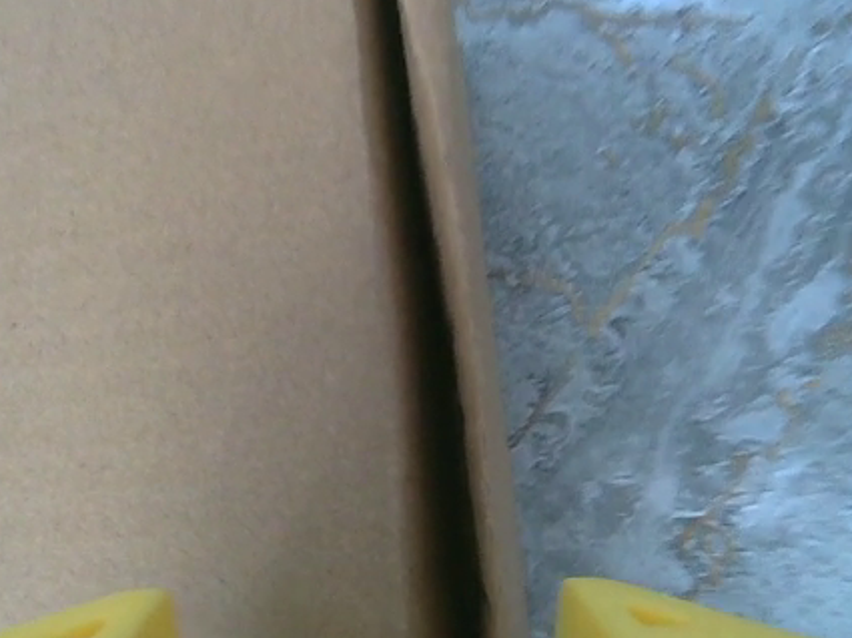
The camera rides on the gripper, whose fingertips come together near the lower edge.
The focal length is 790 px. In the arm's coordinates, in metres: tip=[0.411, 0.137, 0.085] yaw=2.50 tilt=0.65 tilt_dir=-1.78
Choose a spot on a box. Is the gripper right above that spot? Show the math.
Box: at (55, 283)
Spot straight below the gripper: (401, 593)
Error right in the image ≈ -0.059 m
Error up in the image ≈ 0.049 m
Image right, in the arm's axes = (cos(yaw), sin(yaw)) = (cos(2.50), sin(2.50)) = (-0.801, 0.598)
Image up, in the arm's axes = (-sin(yaw), cos(yaw)) = (-0.598, -0.801)
Move = error right × image right + error up × image up = -0.059 × (-0.801, 0.598) + 0.049 × (-0.598, -0.801) = (0.018, -0.075) m
New position = tip + move = (0.411, 0.137) + (0.018, -0.075) = (0.429, 0.062) m
Distance to move = √(0.018² + (-0.075)²) = 0.077 m
Lined up (within 0.02 m)? 0.077 ≥ 0.02, so no
